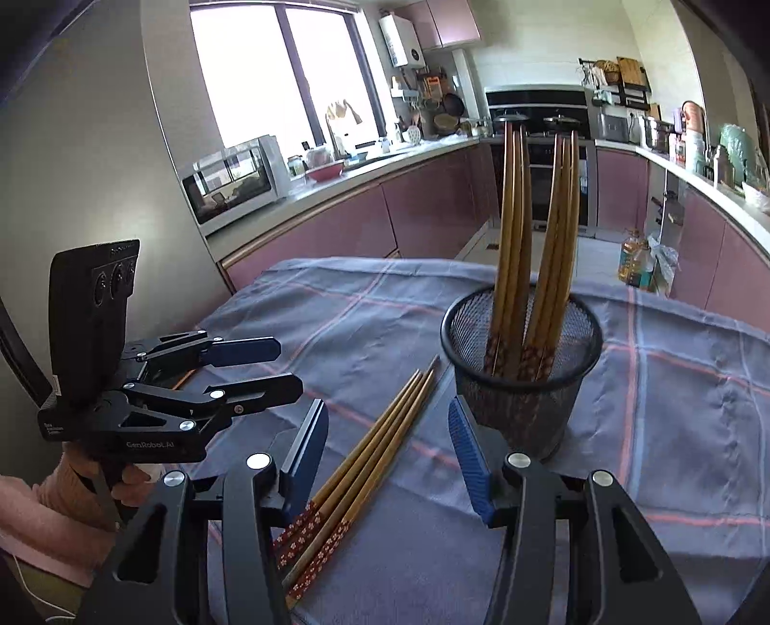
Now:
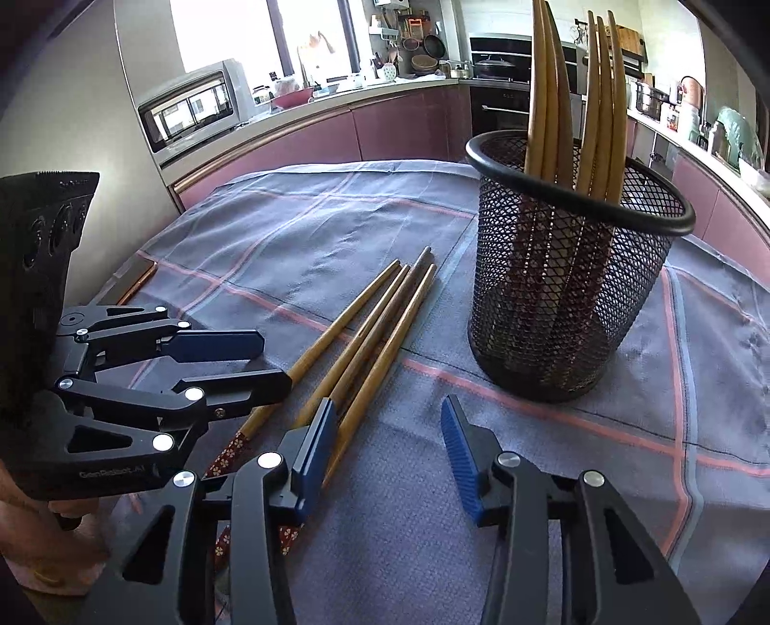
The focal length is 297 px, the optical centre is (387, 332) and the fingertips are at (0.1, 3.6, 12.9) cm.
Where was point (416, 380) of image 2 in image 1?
[419, 457]
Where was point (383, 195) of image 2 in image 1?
[406, 301]
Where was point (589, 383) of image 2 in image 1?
[544, 458]
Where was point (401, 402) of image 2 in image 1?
[408, 471]
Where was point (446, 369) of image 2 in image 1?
[440, 451]
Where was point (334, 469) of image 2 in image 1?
[354, 519]
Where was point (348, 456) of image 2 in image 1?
[365, 510]
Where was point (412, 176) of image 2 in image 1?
[429, 280]
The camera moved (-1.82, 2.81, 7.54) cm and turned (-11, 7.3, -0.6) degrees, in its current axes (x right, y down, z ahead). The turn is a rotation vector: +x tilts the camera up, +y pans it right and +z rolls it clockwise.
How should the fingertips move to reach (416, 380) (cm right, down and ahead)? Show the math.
Match in image 1: (419, 457)
Lens distortion: small
With the camera's turn undone = (419, 457) rotated by (11, -7.3, 0.6) degrees = (379, 394)
Shift in x = 379 − 416 = -37 px
Pixels from centre = 379 − 387 = -8 px
Depth = (focal length × move right − pixels from centre × move ahead) / shift = (297 × (-1.82) − (-8) × 7.54) / (-37) = (-540.54 − (-60.32)) / (-37) = -480.22 / (-37) = 13.0 cm
Right of the camera = (x − centre x) × depth / focal length = (416 − 387) × 13.0 / 297 = 1.3 cm
Down from the camera = (y − centre y) × depth / focal length = (380 − 332) × 13.0 / 297 = 2.1 cm
Offset = (right, down, depth) − fingertips = (1.3, 2.1, 13.0) − (0.1, 3.6, 12.9) = (1.2, -1.5, 0.1) cm
If I closed now, would that point be between the fingertips? maybe
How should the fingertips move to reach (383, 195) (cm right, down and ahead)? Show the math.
Match in image 1: (406, 301)
Lens distortion: too large to triangulate
Depth ≈ 26.7 cm
Right of the camera ≈ -0.3 cm
Down from the camera ≈ -13.4 cm
Offset = (right, down, depth) − fingertips = (-0.3, -13.4, 26.7) − (0.1, 3.6, 12.9) = (-0.4, -17.0, 13.8) cm
If I closed now, would that point be between the fingertips? no
